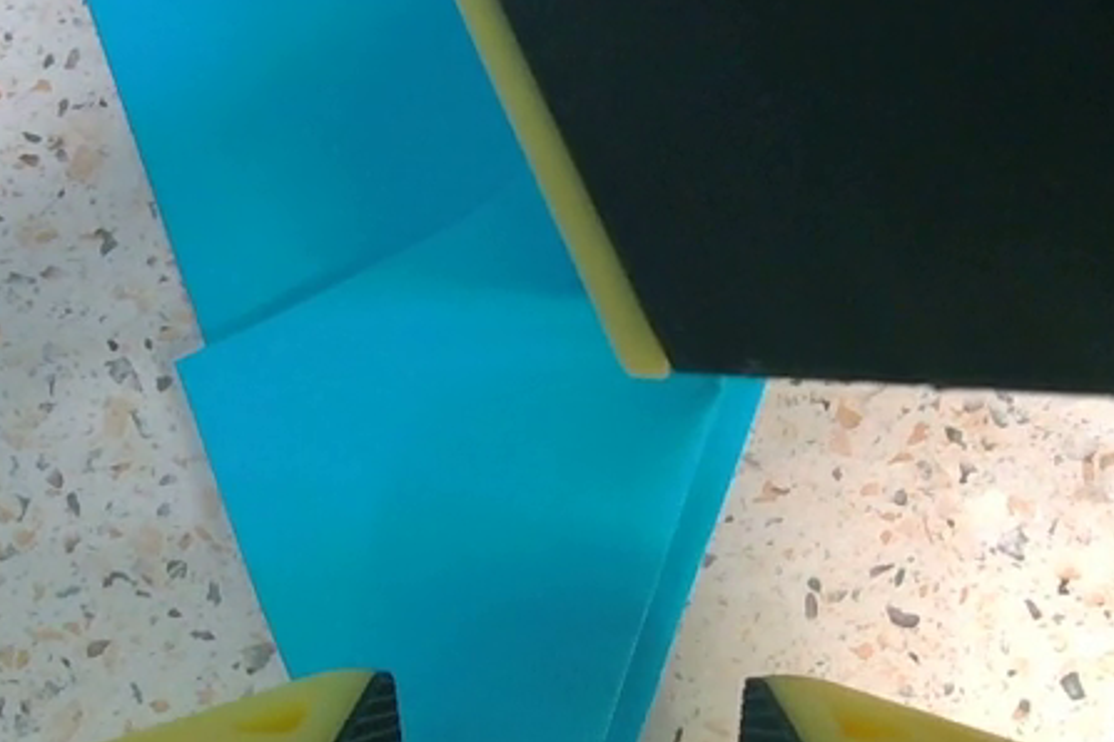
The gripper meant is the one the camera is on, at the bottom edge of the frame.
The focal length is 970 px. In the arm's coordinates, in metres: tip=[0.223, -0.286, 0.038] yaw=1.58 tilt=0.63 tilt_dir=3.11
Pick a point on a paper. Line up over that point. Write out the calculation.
Paper: pixel (459, 489)
Where the gripper would land: (563, 668)
Offset right in the image ≈ -0.013 m
Offset up in the image ≈ 0.023 m
Image right, in the arm's axes = (cos(yaw), sin(yaw)) = (cos(1.58), sin(1.58)) = (-0.009, 1.000)
Image up, in the arm's axes = (-sin(yaw), cos(yaw)) = (-1.000, -0.009)
Move = offset right × image right + offset up × image up = -0.013 × (-0.009, 1.000) + 0.023 × (-1.000, -0.009) = (-0.023, -0.013) m
New position = tip + move = (0.223, -0.286) + (-0.023, -0.013) = (0.200, -0.299) m
Length of the move = √((-0.023)² + (-0.013)²) = 0.026 m
Lined up to begin with (within 0.02 m)? 0.026 ≥ 0.02, so no
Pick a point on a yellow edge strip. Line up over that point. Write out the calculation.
Yellow edge strip: pixel (554, 165)
Where the gripper would land: (563, 668)
Offset right in the image ≈ -0.002 m
Offset up in the image ≈ 0.043 m
Image right, in the arm's axes = (cos(yaw), sin(yaw)) = (cos(1.58), sin(1.58)) = (-0.009, 1.000)
Image up, in the arm's axes = (-sin(yaw), cos(yaw)) = (-1.000, -0.009)
Move = offset right × image right + offset up × image up = -0.002 × (-0.009, 1.000) + 0.043 × (-1.000, -0.009) = (-0.043, -0.002) m
New position = tip + move = (0.223, -0.286) + (-0.043, -0.002) = (0.180, -0.288) m
Length of the move = √((-0.043)² + (-0.002)²) = 0.043 m
Lined up to begin with (within 0.02 m)? 0.043 ≥ 0.02, so no
